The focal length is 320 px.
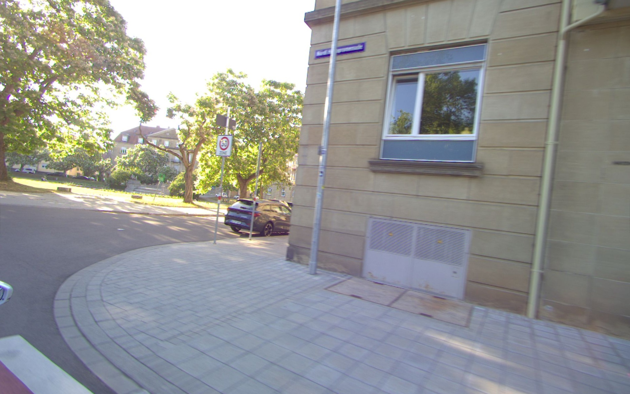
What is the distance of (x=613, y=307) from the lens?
15.4ft

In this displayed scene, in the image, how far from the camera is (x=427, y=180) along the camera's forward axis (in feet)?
19.9

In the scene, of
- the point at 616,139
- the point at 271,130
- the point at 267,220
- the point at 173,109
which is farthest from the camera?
the point at 271,130

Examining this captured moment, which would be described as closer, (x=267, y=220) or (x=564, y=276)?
(x=564, y=276)

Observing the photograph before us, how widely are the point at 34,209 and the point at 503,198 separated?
15.8 m

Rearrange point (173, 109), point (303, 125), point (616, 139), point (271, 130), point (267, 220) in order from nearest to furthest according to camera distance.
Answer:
point (616, 139)
point (303, 125)
point (267, 220)
point (173, 109)
point (271, 130)

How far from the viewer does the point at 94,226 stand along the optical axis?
9.83 m

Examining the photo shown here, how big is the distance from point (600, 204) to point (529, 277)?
1440 millimetres

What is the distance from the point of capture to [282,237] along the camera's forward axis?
12.8 m

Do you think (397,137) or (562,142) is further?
(397,137)

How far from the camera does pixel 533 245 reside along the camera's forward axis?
5207 mm

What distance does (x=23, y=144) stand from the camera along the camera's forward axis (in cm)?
2259

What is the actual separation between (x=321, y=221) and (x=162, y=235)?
6.07m

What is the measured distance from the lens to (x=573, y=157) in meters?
5.01

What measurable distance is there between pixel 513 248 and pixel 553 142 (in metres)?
1.74

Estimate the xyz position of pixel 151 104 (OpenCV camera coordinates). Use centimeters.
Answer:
(-1200, -706, 2348)

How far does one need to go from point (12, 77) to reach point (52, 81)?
4.77 metres

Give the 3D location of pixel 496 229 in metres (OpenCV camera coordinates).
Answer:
(3.05, 0.39, 5.48)

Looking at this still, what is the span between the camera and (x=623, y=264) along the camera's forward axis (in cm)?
466

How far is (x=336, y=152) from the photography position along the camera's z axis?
23.0 feet

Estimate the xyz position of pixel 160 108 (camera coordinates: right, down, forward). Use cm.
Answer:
(-1171, -708, 2437)

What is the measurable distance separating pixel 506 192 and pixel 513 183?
17cm

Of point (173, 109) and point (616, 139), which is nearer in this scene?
point (616, 139)
